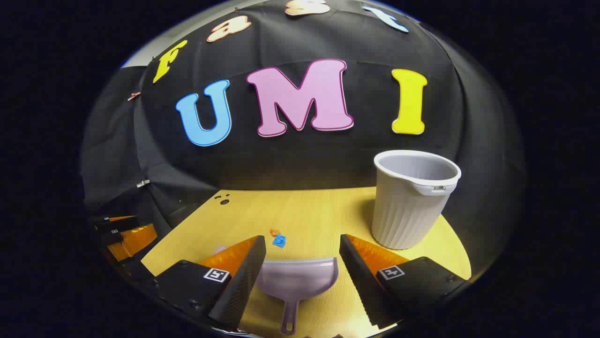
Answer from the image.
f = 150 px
(1) Less than 41 inches between the lens and point (279, 77)? Reply YES or NO.
Solution: YES
(2) Tell which is farther away: the dustpan at (300, 280) or the garbage bin at (412, 202).
Solution: The dustpan
(3) Work out how far point (361, 263) is from the camera's viewpoint. No need to be exact.
Solution: 3 inches
(4) Which of these two is further from the camera: point (316, 124), point (381, 224)?
Solution: Point (316, 124)
